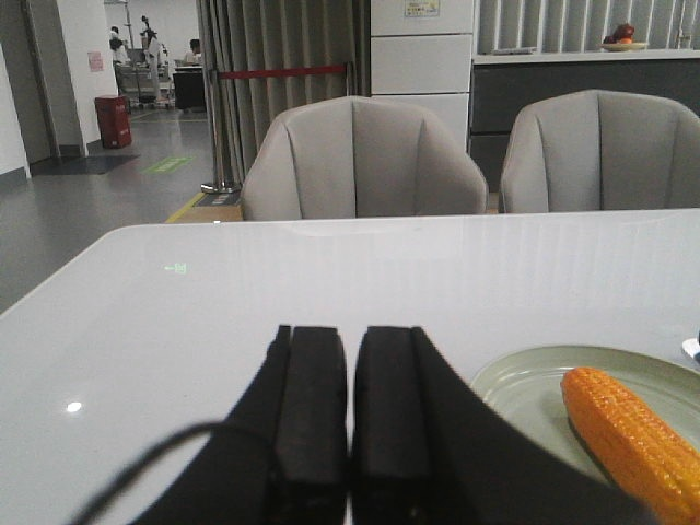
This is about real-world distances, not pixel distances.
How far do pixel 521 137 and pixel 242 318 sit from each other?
791 mm

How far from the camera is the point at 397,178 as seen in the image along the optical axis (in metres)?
1.131

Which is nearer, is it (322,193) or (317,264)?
(317,264)

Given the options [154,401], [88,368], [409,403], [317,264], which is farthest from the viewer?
[317,264]

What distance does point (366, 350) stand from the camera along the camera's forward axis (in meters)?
0.105

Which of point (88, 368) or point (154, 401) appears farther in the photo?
point (88, 368)

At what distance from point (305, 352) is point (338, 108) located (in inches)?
42.91

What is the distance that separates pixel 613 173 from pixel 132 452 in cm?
108.8

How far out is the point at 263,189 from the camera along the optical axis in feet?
3.397

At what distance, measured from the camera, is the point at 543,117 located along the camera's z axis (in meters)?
1.146

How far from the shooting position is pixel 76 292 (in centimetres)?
63.3

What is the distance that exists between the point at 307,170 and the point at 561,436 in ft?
2.712

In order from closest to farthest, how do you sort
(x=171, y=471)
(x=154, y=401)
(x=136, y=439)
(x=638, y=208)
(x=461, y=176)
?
(x=171, y=471)
(x=136, y=439)
(x=154, y=401)
(x=461, y=176)
(x=638, y=208)

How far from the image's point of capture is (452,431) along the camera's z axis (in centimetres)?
7.5

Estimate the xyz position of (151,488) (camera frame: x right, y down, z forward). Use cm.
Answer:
(-12.8, 16.0, 34.7)

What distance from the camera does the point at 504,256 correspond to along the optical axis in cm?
70.6

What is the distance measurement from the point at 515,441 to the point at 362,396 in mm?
27

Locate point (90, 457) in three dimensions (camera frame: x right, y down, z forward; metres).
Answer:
(-0.181, 0.152, 0.376)

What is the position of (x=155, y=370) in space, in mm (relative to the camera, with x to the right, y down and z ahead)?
(-173, 117, 477)

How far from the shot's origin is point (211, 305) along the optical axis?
593 millimetres

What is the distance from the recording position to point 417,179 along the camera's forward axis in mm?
1118

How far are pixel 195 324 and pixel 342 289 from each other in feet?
0.553

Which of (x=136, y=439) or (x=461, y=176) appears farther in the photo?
(x=461, y=176)
